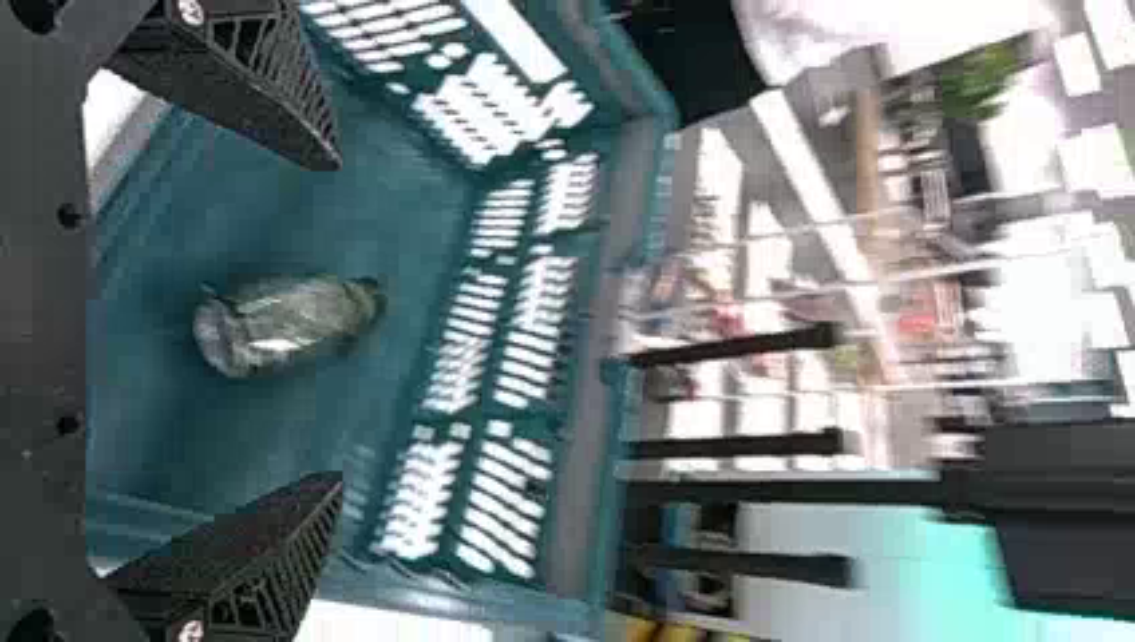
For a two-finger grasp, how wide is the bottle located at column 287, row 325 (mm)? About 59 mm, judging by the image.
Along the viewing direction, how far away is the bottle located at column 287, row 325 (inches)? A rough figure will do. The camera is 16 in from the bottle located at column 287, row 325.
